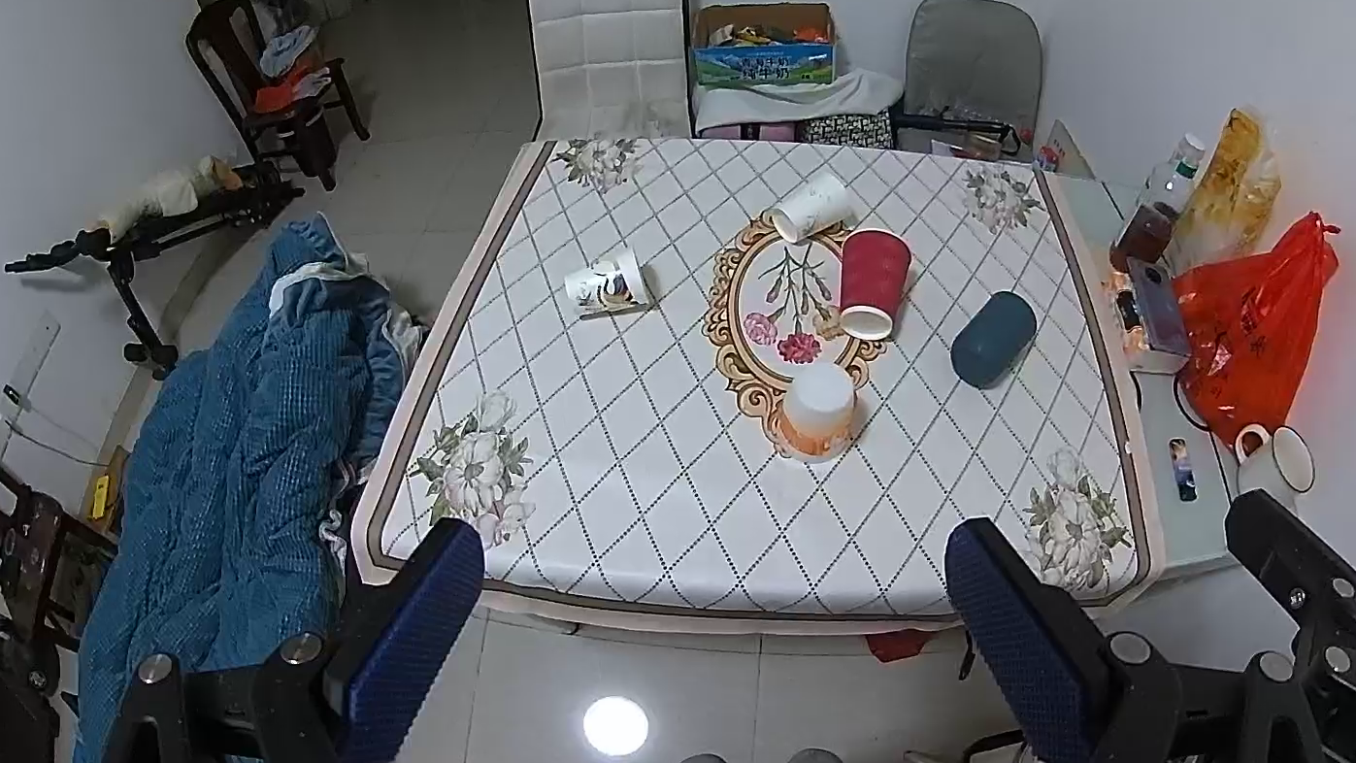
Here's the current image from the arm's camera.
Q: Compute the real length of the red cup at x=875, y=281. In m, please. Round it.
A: 0.13 m
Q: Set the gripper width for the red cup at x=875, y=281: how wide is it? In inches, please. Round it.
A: 3 in
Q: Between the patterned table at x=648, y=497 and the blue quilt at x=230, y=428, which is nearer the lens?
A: the patterned table
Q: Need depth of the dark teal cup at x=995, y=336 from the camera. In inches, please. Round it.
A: 24 in
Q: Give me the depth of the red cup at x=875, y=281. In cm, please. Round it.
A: 65 cm
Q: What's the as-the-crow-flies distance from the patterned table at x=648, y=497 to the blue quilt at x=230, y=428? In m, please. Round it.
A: 1.01 m
